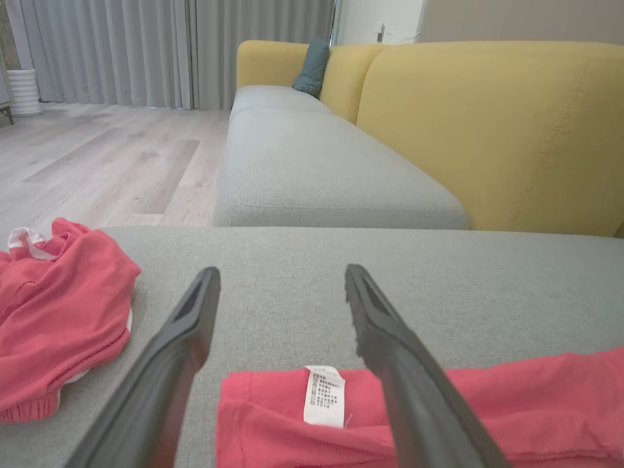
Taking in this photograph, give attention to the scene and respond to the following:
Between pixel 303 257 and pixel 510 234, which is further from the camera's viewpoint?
pixel 510 234

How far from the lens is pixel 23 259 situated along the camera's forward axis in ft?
0.71

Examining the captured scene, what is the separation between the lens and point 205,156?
6.468 feet

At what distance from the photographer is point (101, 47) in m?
3.04

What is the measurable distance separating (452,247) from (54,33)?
13.729 feet

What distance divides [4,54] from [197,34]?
1681 mm

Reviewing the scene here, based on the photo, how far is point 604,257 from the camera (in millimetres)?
500

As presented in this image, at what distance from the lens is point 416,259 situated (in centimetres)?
42.0

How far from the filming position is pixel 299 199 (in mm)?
657

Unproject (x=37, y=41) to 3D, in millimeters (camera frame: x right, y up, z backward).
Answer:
(-2737, 1940, -2882)

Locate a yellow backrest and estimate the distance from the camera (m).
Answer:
[515,130], 0.690 m

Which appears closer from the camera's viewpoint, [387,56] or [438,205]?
[438,205]

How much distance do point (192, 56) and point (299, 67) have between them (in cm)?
141.7

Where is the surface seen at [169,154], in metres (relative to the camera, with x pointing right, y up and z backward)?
(-0.895, 0.502, -1.934)

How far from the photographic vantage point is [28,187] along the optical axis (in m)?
1.32

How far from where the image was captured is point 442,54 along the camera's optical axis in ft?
3.27

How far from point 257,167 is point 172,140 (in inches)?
70.85
